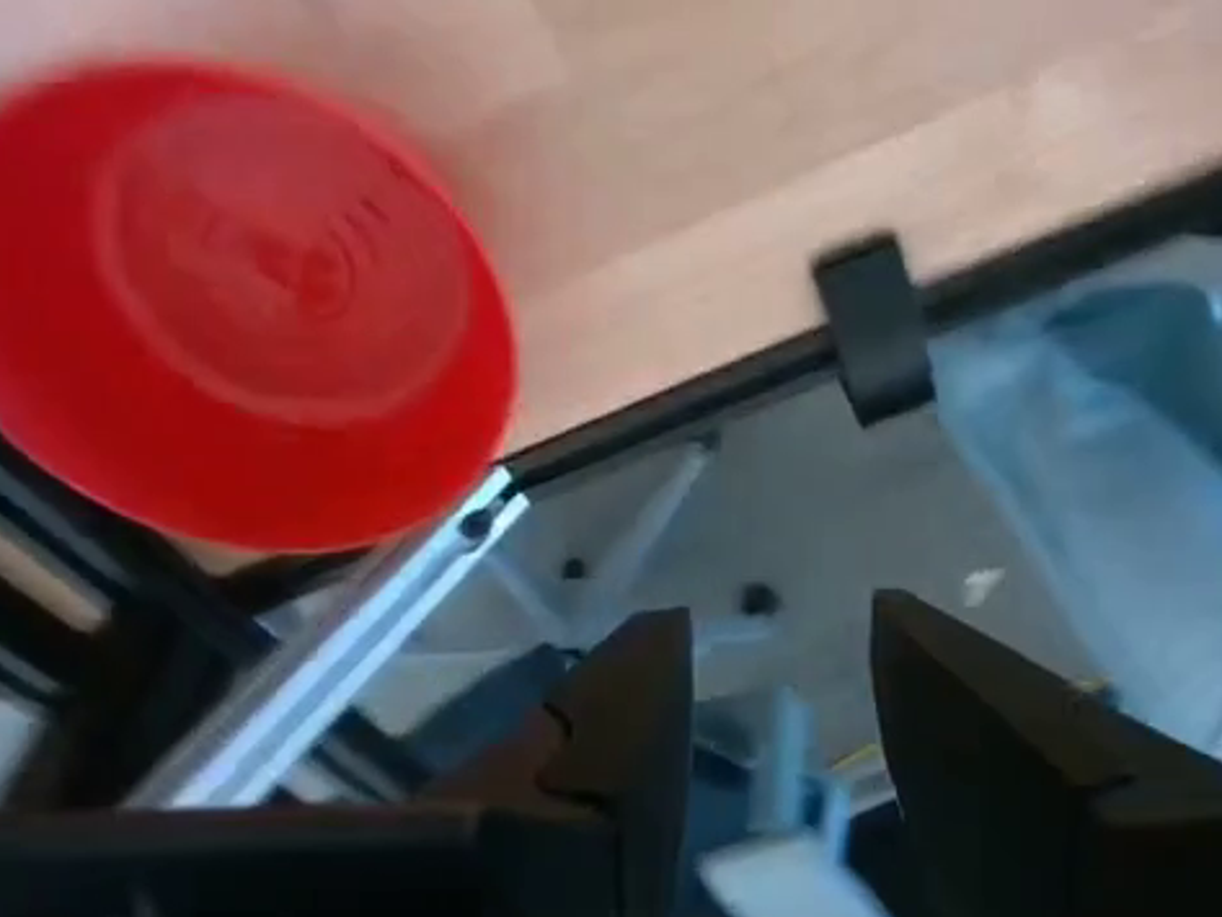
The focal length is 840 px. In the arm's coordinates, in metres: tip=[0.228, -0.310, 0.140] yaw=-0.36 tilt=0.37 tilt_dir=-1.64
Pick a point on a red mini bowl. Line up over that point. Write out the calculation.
Red mini bowl: at (215, 306)
Where the gripper would land: (672, 188)
Gap right in the picture ≈ -0.129 m
Gap up in the picture ≈ -0.027 m
Picture right, in the arm's axes = (cos(yaw), sin(yaw)) = (cos(-0.36), sin(-0.36)) = (0.936, -0.352)
Picture up, in the arm's axes = (-sin(yaw), cos(yaw)) = (0.352, 0.936)
Move = gap right × picture right + gap up × picture up = -0.129 × (0.936, -0.352) + (-0.027) × (0.352, 0.936) = (-0.130, 0.020) m
Target = tip + move = (0.228, -0.310) + (-0.130, 0.020) = (0.098, -0.290) m
Distance to move = √((-0.130)² + 0.020²) = 0.132 m
Lined up to begin with (within 0.02 m)? 0.132 ≥ 0.02, so no
